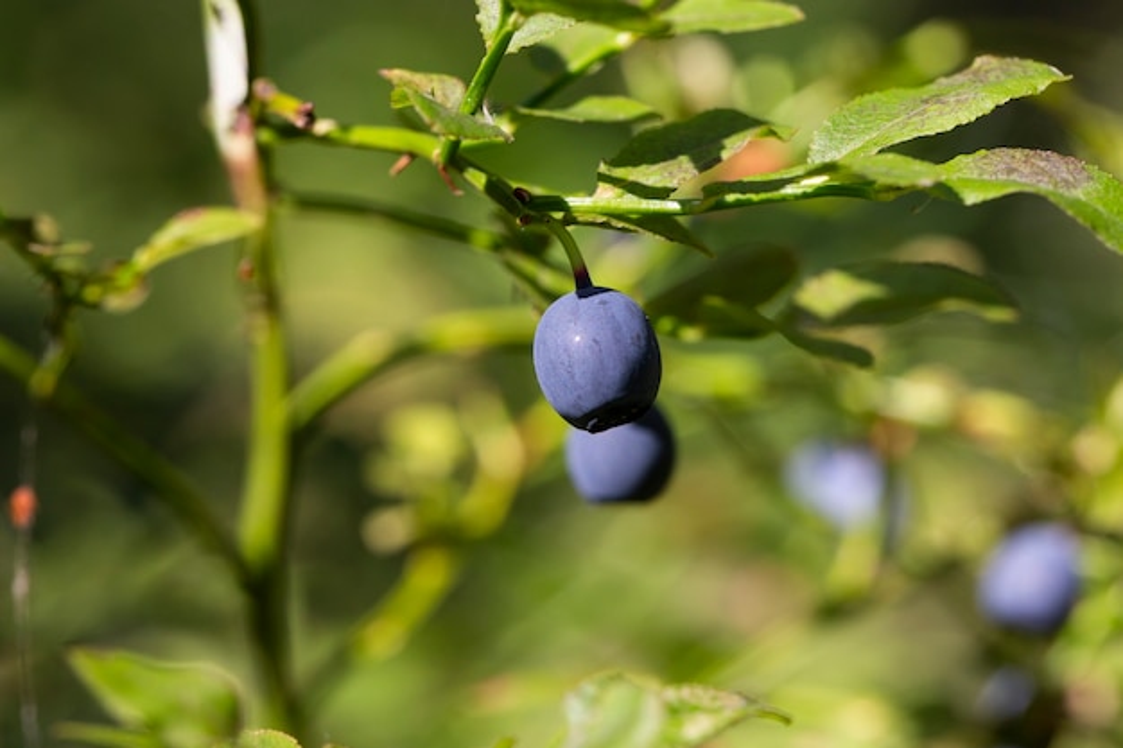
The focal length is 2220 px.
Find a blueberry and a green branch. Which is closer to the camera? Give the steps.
Blueberry: pixel (596, 359), depth ≈ 12.0 cm
Green branch: pixel (402, 350), depth ≈ 15.1 cm
Comparison: 12.0 < 15.1
Answer: blueberry
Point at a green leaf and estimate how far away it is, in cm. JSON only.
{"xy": [928, 106], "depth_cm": 11.9}
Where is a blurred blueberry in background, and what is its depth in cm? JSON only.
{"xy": [1032, 578], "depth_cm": 18.3}
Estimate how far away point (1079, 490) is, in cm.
18.2
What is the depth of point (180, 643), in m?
0.219
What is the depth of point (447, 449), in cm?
20.3
